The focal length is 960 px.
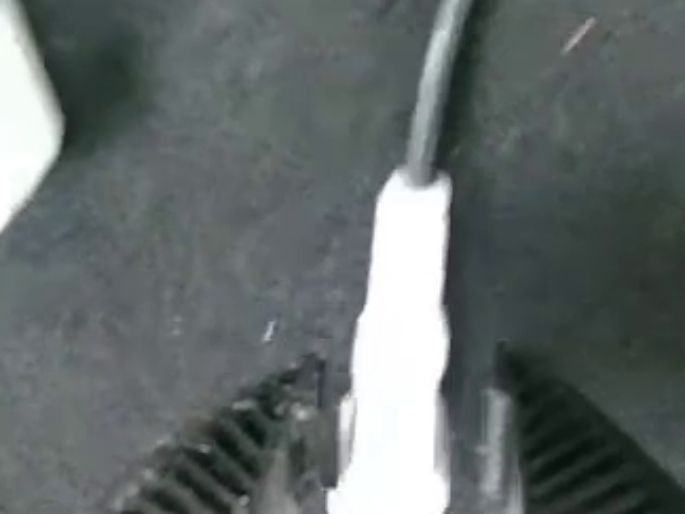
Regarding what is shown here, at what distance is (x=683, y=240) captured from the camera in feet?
0.384

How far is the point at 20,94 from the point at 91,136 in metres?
0.010

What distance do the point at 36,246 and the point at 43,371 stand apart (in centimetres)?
2.0

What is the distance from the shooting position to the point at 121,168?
0.120 metres

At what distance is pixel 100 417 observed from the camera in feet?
0.462

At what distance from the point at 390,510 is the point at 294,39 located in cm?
6.1

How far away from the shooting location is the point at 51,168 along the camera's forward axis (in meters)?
0.121

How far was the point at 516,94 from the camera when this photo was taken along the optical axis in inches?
4.31

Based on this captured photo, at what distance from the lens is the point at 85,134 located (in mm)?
118

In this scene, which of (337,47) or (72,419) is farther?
(72,419)

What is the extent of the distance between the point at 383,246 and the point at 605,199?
0.091 feet

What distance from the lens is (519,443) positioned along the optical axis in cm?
10.8

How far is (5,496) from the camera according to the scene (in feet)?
0.494

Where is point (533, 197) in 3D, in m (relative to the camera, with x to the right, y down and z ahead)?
(0.023, -0.007, 0.116)

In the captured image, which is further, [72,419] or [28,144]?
[72,419]

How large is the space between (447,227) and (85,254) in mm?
47

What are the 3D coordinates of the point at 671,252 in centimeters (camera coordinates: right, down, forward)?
(4.1, -0.1, 11.8)

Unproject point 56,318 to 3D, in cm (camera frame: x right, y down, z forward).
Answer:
(-3.8, 0.8, 13.2)

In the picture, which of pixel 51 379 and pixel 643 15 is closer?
pixel 643 15

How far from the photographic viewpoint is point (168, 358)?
13.4 cm
